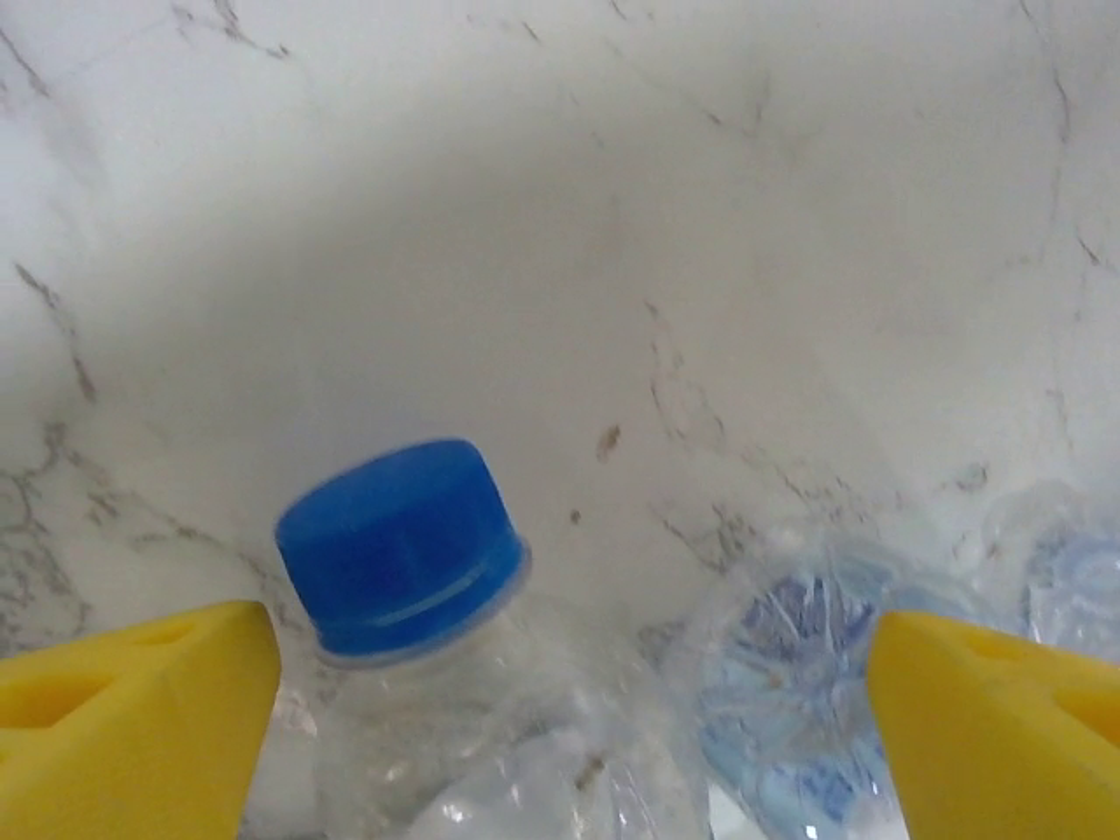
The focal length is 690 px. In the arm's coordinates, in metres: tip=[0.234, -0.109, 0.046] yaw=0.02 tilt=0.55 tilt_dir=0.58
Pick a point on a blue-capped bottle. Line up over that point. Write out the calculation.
Blue-capped bottle: pixel (406, 560)
Going straight down, the gripper lands at: (504, 567)
Error right in the picture ≈ -0.017 m
Error up in the picture ≈ 0.006 m
Picture right, in the arm's axes = (cos(yaw), sin(yaw)) = (cos(0.02), sin(0.02)) = (1.000, 0.020)
Picture up, in the arm's axes = (-sin(yaw), cos(yaw)) = (-0.020, 1.000)
Move = error right · picture right + error up · picture up = -0.017 · (1.000, 0.020) + 0.006 · (-0.020, 1.000) = (-0.017, 0.006) m
New position = tip + move = (0.234, -0.109) + (-0.017, 0.006) = (0.217, -0.103) m
Distance to move = √((-0.017)² + 0.006²) = 0.018 m
Lined up to begin with (within 0.02 m)? 0.018 < 0.02, so yes
